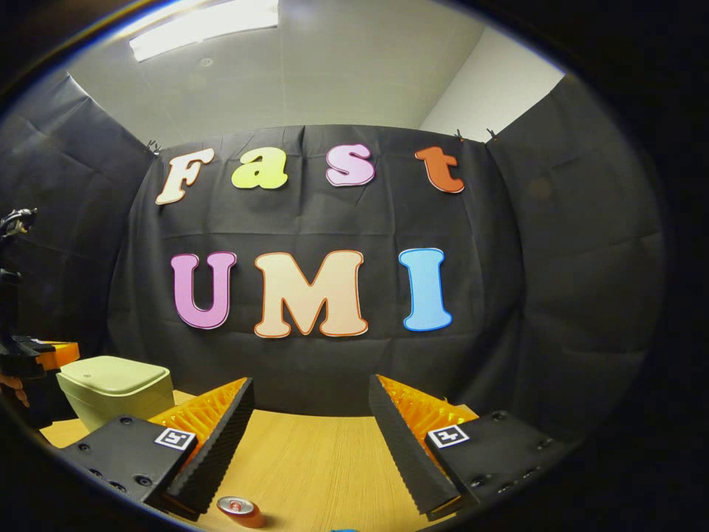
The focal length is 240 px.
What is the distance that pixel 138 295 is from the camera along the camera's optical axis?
0.70m

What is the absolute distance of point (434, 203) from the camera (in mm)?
921

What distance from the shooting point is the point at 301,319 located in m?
0.75

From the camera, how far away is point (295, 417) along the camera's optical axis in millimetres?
645

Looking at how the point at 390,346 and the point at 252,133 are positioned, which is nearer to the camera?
the point at 390,346

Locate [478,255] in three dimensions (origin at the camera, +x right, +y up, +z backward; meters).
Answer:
(0.501, 0.051, -0.854)

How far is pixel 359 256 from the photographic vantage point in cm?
83.1

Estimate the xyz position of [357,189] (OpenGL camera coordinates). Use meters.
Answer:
(0.019, 0.353, -0.920)

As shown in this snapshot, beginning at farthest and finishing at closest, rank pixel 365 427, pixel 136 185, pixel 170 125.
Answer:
pixel 170 125, pixel 136 185, pixel 365 427

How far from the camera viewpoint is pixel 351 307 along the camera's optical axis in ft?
2.56

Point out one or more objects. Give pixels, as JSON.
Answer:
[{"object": "garbage bin", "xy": [117, 388]}, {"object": "pop can", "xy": [238, 507]}]

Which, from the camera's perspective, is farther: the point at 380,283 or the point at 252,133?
the point at 252,133

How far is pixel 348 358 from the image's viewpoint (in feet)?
2.40

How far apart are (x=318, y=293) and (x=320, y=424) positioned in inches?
20.54

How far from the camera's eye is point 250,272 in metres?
0.78

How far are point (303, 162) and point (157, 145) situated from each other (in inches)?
39.71

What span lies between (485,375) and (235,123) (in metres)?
3.29

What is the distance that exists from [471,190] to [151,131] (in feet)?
11.24
